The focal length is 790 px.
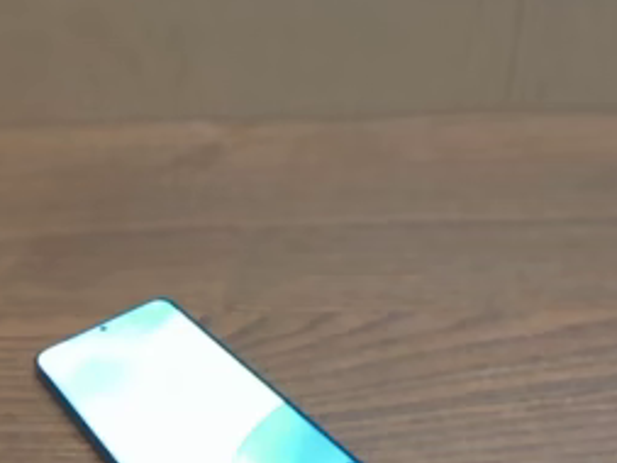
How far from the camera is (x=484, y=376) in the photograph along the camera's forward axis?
1.195 feet

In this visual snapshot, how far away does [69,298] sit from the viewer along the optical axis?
16.36 inches

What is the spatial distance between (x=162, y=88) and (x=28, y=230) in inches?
7.06

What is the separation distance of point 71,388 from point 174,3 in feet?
1.09

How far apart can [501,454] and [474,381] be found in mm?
43

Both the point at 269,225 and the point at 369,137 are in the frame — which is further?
the point at 369,137

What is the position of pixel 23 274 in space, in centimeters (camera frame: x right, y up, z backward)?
(-16.1, -2.4, -43.4)

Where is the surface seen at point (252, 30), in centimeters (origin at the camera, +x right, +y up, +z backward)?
(-4.3, 14.9, -58.7)

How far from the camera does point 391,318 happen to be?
0.40m

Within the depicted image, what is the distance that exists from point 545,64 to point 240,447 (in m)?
0.41

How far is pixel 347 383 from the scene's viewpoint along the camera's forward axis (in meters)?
0.36

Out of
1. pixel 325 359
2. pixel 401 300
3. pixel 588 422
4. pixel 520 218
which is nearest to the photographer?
pixel 588 422

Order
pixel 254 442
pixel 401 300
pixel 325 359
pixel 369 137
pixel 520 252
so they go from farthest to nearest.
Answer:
pixel 369 137 > pixel 520 252 > pixel 401 300 > pixel 325 359 > pixel 254 442

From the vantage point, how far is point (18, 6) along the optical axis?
1.872 ft

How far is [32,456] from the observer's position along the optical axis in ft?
1.05

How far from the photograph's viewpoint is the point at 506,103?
2.040 feet

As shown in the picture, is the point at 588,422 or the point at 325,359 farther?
the point at 325,359

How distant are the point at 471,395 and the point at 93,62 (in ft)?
1.28

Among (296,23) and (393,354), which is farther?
(296,23)

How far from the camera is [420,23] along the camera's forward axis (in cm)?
59.0

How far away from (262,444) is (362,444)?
0.04 meters

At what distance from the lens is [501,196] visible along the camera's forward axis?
507 mm

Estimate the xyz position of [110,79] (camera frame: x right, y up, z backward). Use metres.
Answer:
(-0.153, 0.118, -0.600)
